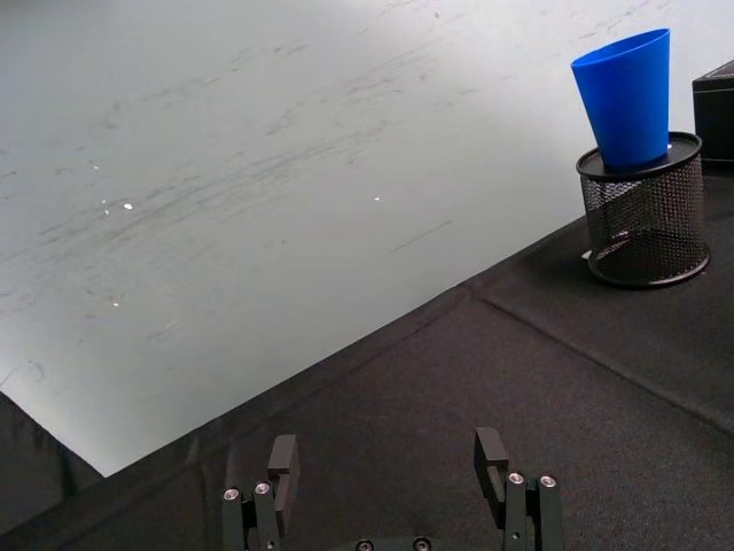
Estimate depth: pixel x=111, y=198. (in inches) 23.0 inches or so.
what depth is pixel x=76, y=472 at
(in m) The camera is 0.563 meters from pixel x=76, y=472.
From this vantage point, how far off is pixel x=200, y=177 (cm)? Somewhere near 61.0 centimeters.
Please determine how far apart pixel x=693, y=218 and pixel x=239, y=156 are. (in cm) It comes to 51.9 centimeters.
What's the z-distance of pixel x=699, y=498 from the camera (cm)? Roughly 21.0 centimeters.
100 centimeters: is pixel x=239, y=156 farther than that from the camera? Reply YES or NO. NO
